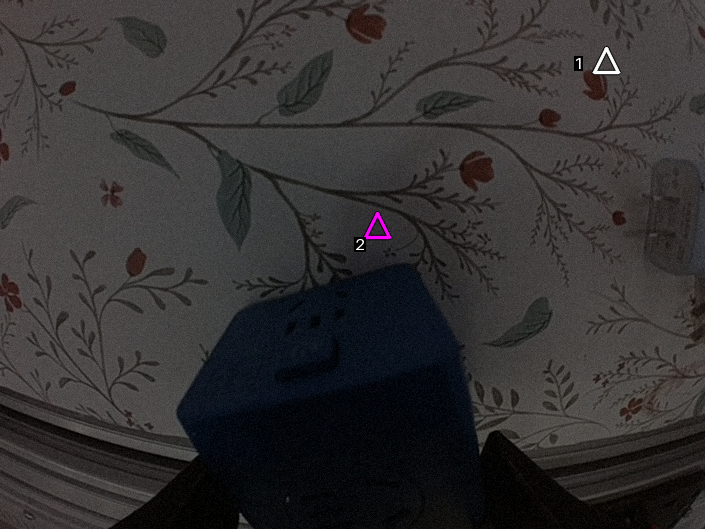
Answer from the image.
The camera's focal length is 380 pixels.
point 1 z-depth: 9.9 centimeters
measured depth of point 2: 11.5 centimeters
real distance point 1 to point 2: 10.4 centimeters
